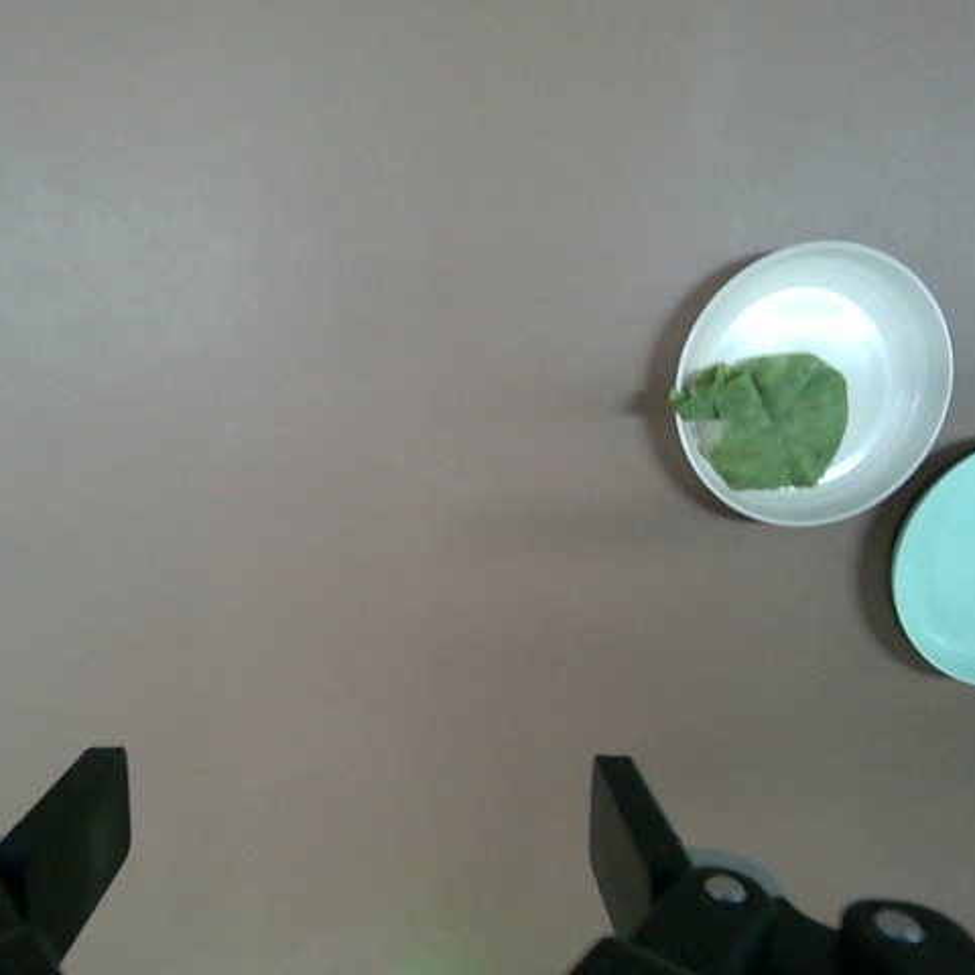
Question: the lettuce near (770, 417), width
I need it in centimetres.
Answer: 11 centimetres

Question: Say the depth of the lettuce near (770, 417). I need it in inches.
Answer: 22 inches

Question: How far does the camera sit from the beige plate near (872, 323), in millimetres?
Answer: 559 millimetres

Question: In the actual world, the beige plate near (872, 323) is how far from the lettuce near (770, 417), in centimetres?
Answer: 10 centimetres

